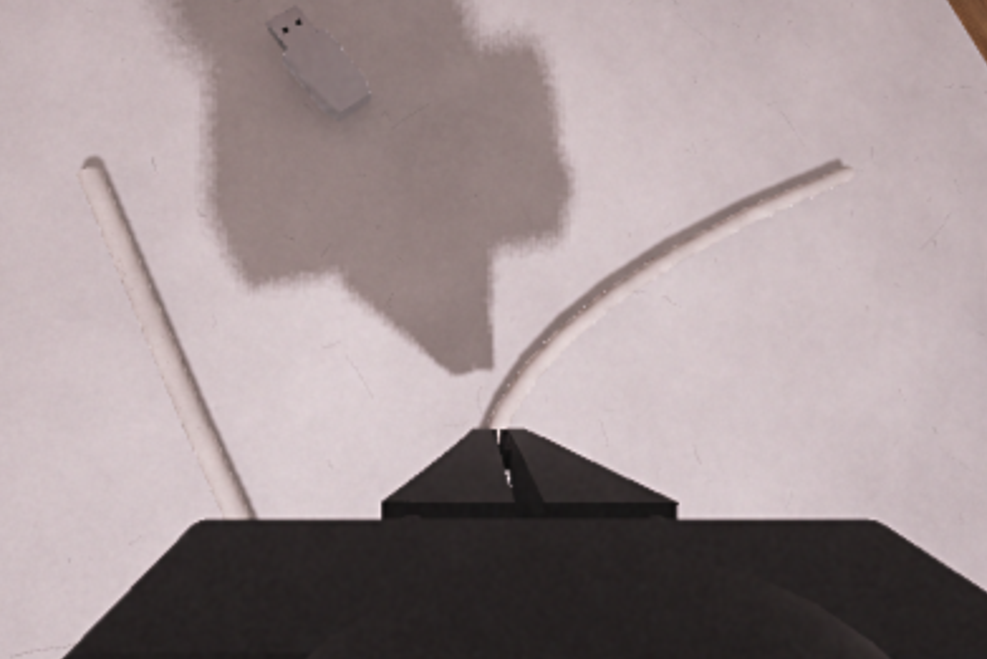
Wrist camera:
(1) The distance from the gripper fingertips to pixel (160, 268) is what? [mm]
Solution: around 112 mm
